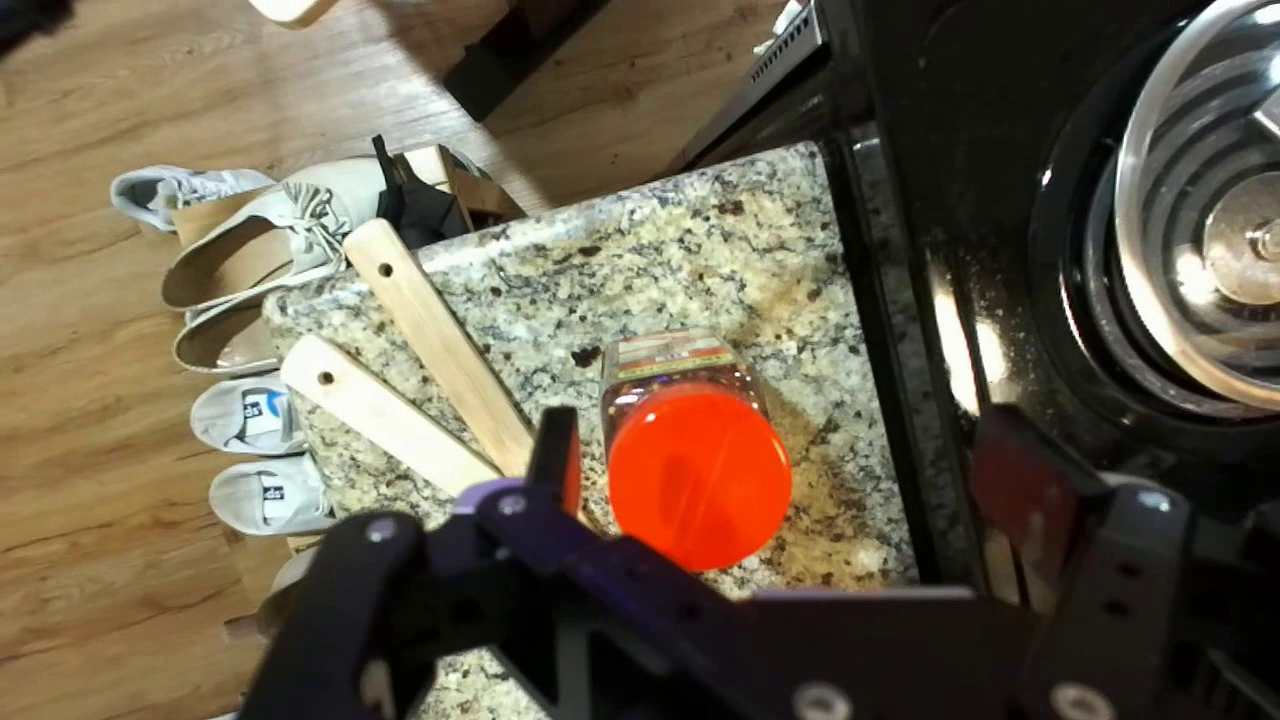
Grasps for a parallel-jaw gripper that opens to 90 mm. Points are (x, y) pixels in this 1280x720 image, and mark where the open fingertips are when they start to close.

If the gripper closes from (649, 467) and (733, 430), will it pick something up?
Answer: No

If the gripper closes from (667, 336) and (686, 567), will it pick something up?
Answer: Yes

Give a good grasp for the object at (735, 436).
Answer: [[581, 489], [801, 408]]

